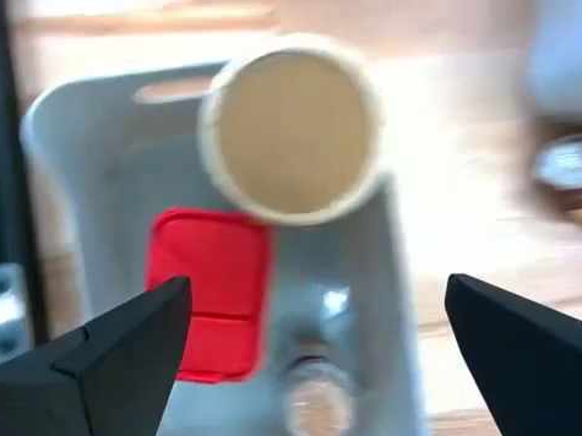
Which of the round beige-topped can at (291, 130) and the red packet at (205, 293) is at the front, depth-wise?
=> the round beige-topped can
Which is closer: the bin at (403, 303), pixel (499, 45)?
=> the bin at (403, 303)
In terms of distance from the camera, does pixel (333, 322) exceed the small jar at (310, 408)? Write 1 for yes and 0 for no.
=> 1
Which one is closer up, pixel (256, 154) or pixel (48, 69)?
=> pixel (256, 154)
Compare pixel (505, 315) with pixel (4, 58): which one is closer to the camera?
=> pixel (505, 315)
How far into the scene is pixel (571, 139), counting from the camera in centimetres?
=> about 23.5 cm
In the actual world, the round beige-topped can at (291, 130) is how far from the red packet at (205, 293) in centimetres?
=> about 7.0 cm
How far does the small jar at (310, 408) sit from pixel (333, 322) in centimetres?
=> about 6.7 cm
